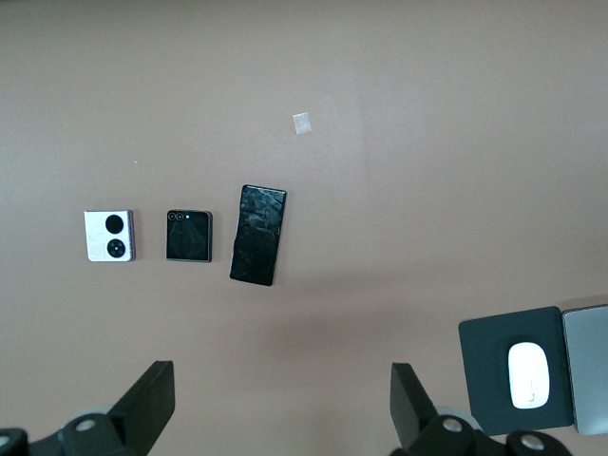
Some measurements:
[request] Guess the length of the small black phone at pixel (262, 204).
a: 6.1 in
b: 13.0 in
[reply] a: 6.1 in
[request] Am I right that the small black phone at pixel (262, 204) is wider than 5 in?
a: No
b: Yes
[reply] a: No
